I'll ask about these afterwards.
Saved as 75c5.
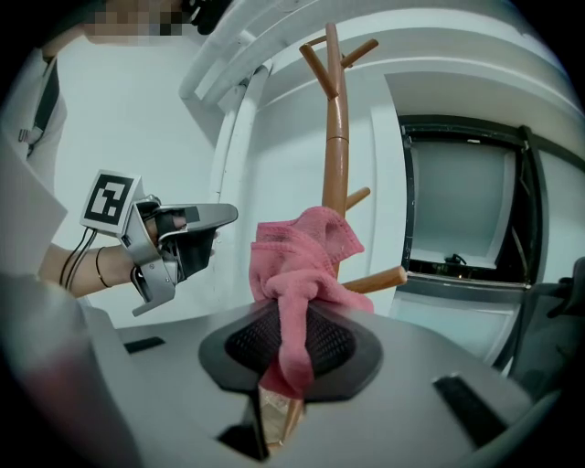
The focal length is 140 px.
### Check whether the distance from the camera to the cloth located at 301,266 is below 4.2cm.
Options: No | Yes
No

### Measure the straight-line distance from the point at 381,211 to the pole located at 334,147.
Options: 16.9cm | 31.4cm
31.4cm

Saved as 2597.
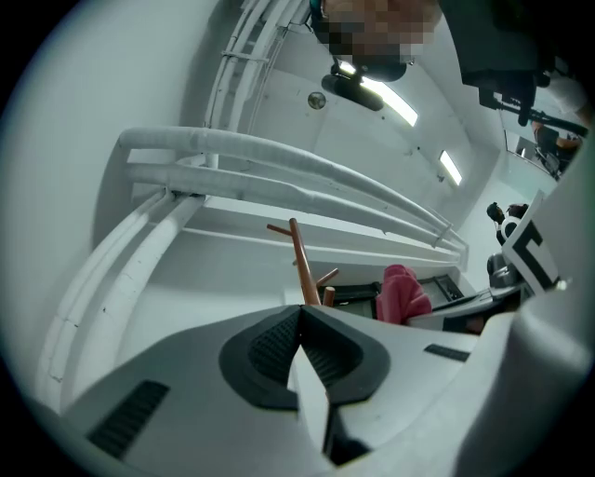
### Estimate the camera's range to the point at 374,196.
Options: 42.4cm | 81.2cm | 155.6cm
81.2cm

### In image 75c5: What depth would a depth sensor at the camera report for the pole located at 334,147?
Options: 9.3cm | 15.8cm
15.8cm

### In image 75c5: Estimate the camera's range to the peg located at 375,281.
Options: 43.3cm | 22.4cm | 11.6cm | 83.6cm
11.6cm

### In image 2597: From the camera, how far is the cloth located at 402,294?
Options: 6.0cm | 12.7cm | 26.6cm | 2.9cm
12.7cm

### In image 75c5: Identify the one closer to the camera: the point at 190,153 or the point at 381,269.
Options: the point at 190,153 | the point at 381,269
the point at 381,269

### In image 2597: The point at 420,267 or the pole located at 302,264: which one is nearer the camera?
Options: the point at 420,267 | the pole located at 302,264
the pole located at 302,264

